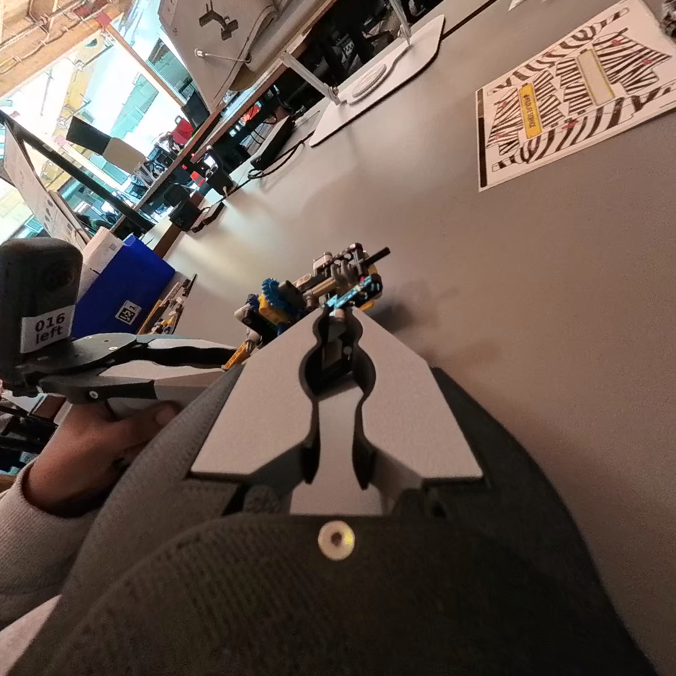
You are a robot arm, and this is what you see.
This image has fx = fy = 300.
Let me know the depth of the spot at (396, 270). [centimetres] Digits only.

21.5

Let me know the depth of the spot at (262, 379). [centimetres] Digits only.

8.9

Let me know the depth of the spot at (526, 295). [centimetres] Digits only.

14.7

